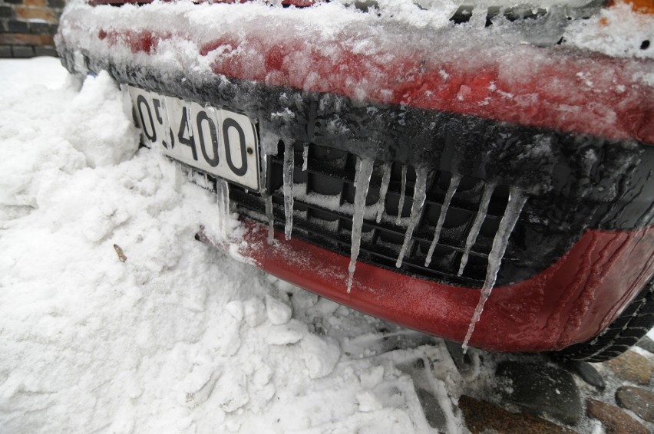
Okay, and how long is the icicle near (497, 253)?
221 mm
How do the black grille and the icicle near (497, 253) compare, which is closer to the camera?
the icicle
